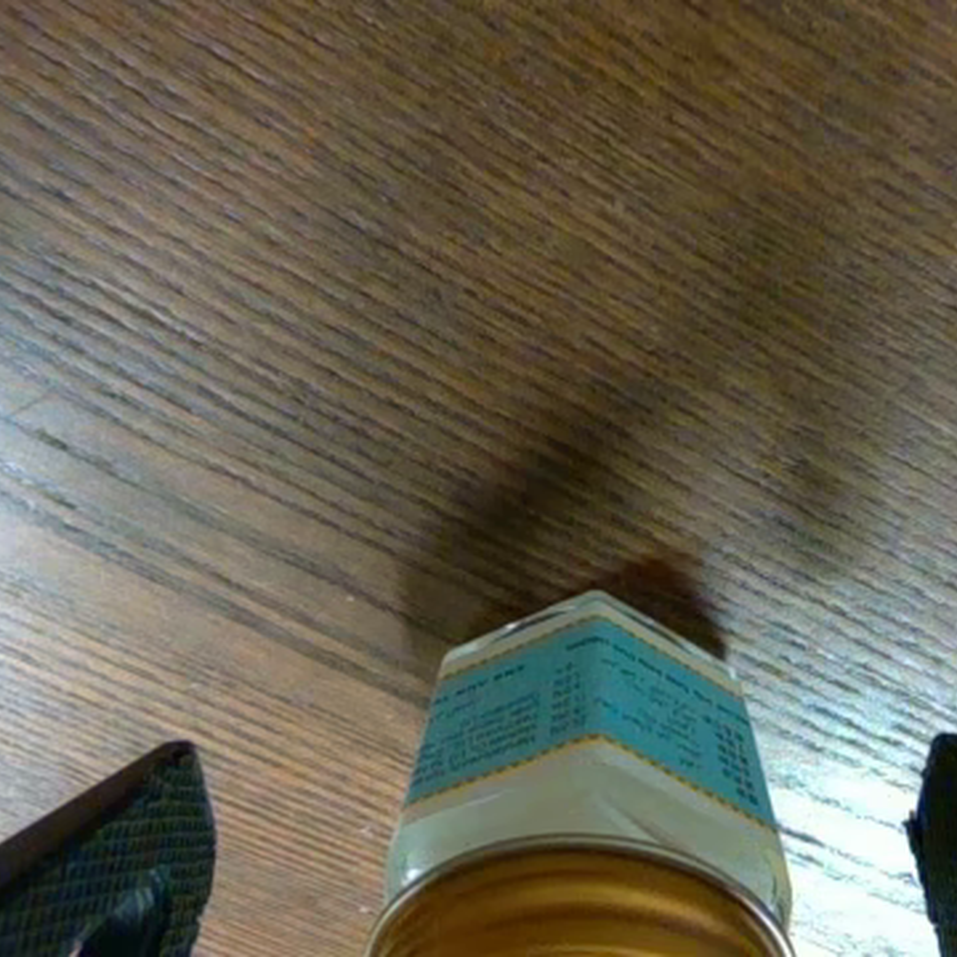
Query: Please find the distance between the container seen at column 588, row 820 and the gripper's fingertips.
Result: 2.1 cm.
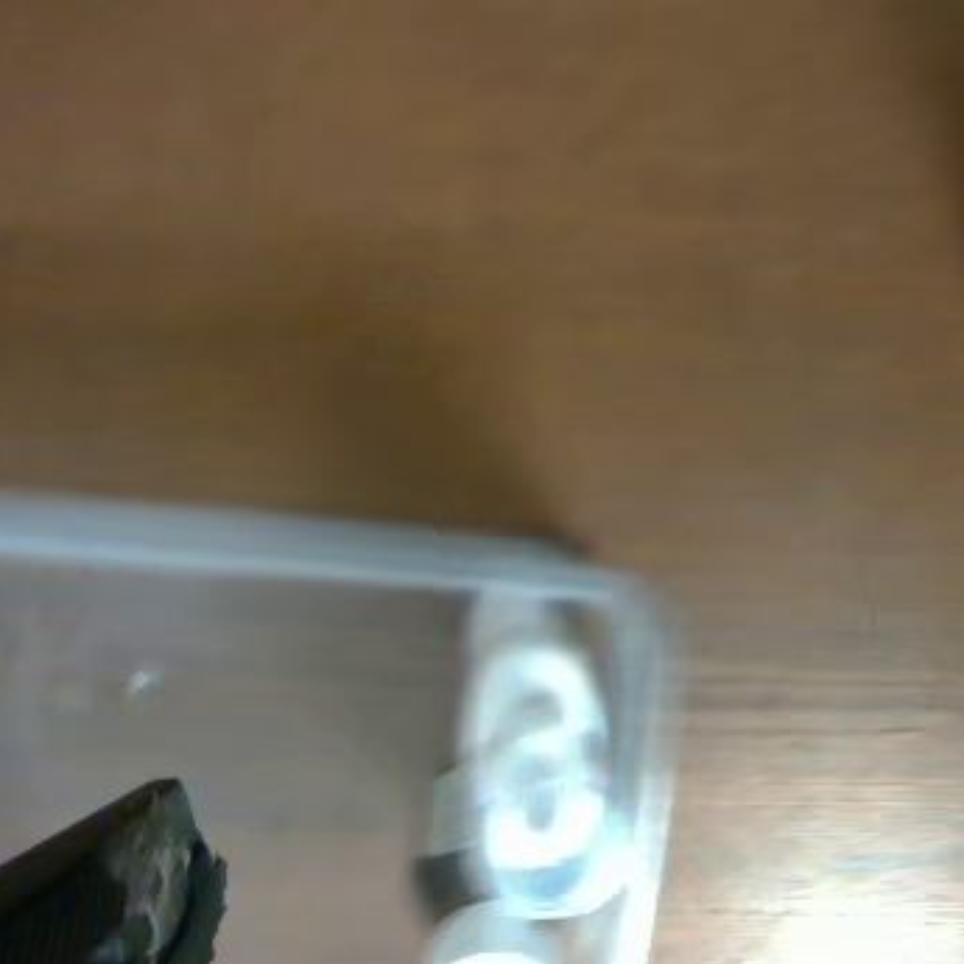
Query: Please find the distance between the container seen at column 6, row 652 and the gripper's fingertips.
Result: 28.8 cm.
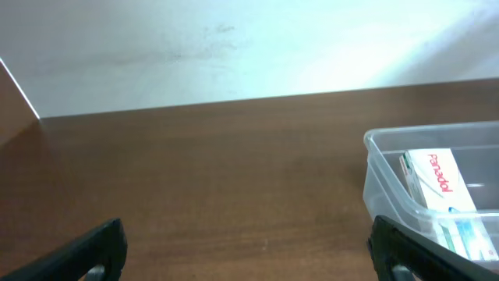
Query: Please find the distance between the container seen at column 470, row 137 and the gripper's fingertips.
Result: 34.5 cm.
